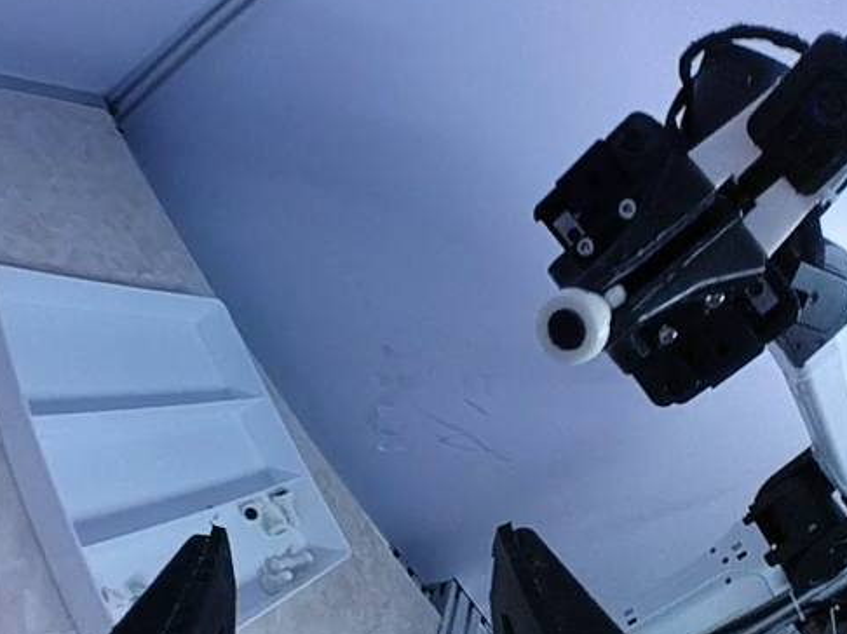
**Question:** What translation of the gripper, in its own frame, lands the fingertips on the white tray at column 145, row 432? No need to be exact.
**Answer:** 15 cm to the left, 22 cm down, 26 cm forward

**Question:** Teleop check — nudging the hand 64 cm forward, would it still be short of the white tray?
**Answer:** no

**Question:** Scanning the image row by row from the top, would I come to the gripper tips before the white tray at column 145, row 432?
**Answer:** no

